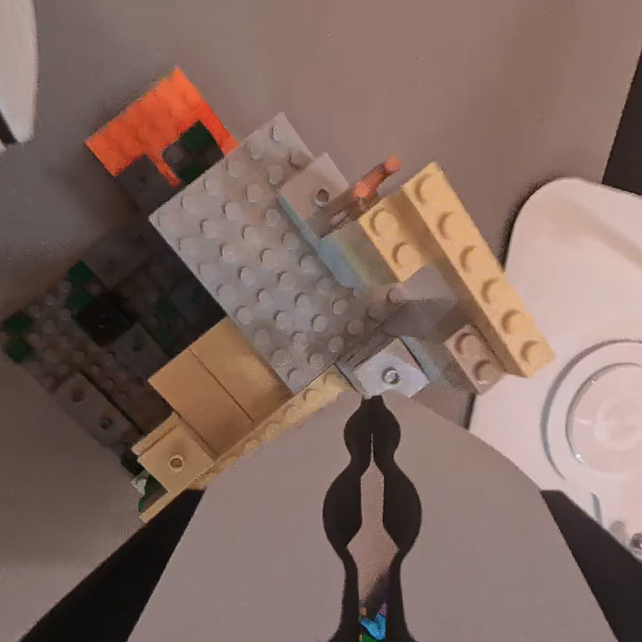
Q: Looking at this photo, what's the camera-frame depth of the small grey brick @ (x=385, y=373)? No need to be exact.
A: around 160 millimeters
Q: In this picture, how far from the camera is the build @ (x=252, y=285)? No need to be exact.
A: around 179 millimeters
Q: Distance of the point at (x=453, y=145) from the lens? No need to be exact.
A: around 287 millimeters
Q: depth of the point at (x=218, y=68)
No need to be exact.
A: around 269 millimeters
